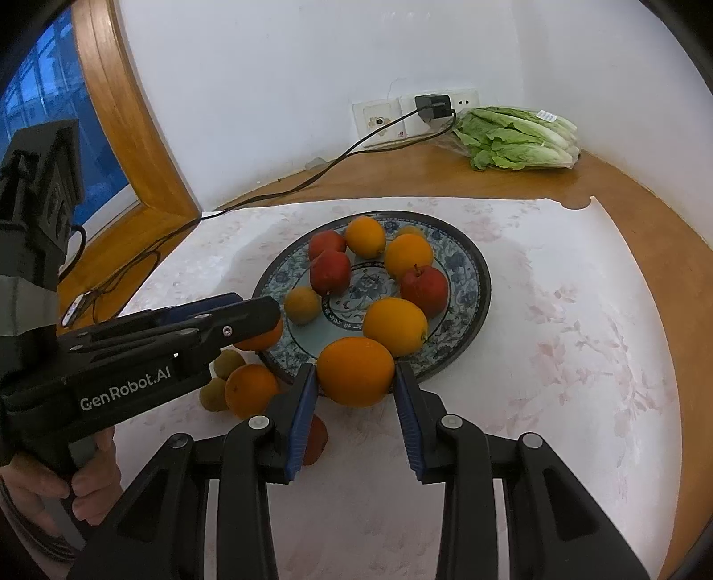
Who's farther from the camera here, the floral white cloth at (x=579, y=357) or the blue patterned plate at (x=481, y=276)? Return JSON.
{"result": "blue patterned plate"}

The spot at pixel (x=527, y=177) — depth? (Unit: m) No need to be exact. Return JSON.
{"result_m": 0.29}

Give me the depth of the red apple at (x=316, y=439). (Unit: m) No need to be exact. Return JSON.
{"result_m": 0.12}

